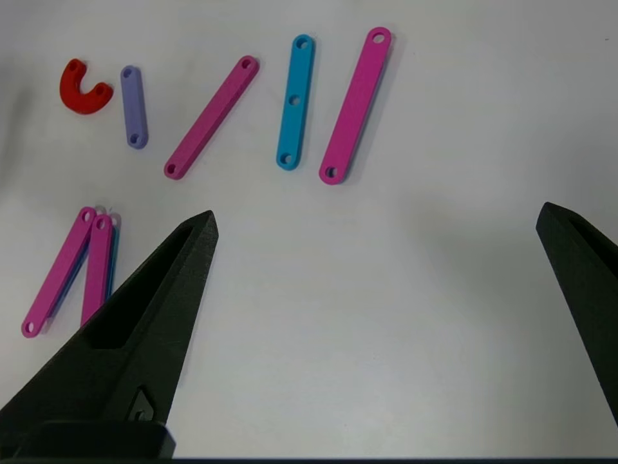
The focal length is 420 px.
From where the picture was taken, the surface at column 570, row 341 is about 248 mm away.
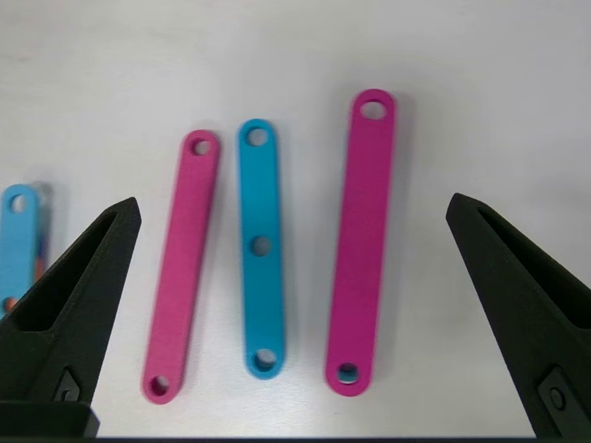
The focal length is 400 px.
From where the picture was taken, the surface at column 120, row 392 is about 183 mm away.
